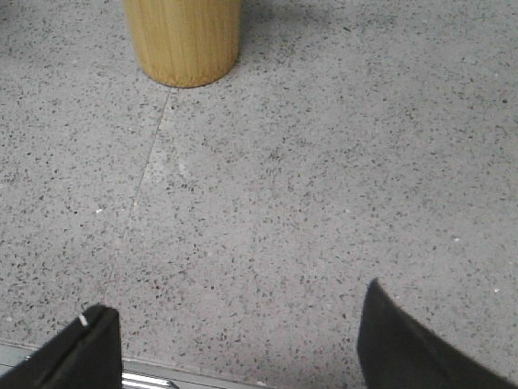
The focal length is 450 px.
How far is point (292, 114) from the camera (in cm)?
32.2
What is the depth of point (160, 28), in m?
0.289
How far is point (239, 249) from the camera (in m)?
0.274
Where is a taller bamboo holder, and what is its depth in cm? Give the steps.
Position in the image: (185, 39)
Opposite edges: (134, 43), (238, 43)
Apparent span = 238 - 134 = 104 px
Physical span: about 7.3 cm
Depth = focal length * physical span / apparent span = 450 * 7.3 / 104 = 31.6 cm
